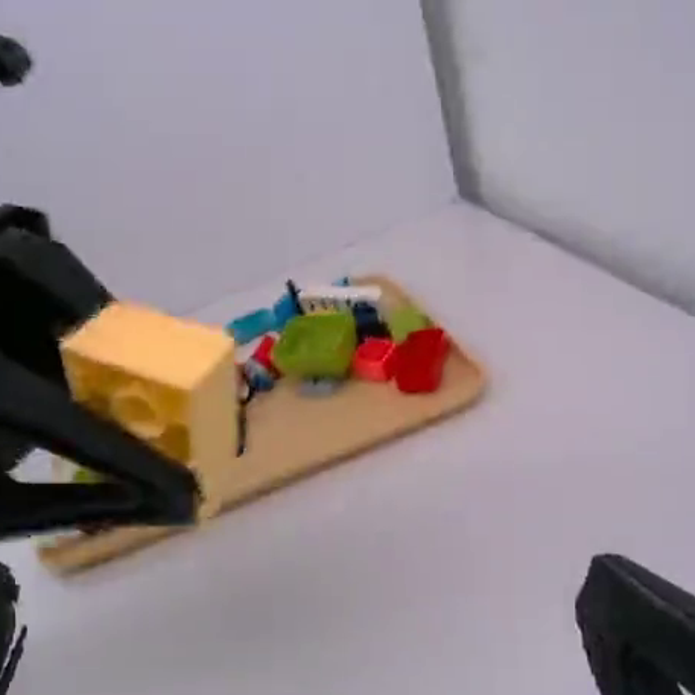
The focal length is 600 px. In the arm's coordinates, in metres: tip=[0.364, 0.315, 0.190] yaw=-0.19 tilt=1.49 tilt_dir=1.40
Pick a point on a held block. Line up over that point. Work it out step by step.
Held block: at (155, 374)
Spot straight below the gripper: below the picture
Error right in the picture ≈ -0.023 m
Error up in the picture ≈ 0.038 m
Picture right, in the arm's axes = (cos(yaw), sin(yaw)) = (cos(-0.19), sin(-0.19)) = (0.982, -0.189)
Picture up, in the arm's axes = (-sin(yaw), cos(yaw)) = (0.189, 0.982)
Move = error right × picture right + error up × picture up = -0.023 × (0.982, -0.189) + 0.038 × (0.189, 0.982) = (-0.015, 0.042) m
New position = tip + move = (0.364, 0.315) + (-0.015, 0.042) = (0.349, 0.357) m
Distance to move = √((-0.015)² + 0.042²) = 0.045 m
Lined up before moving (within 0.02 m)? 0.045 ≥ 0.02, so no
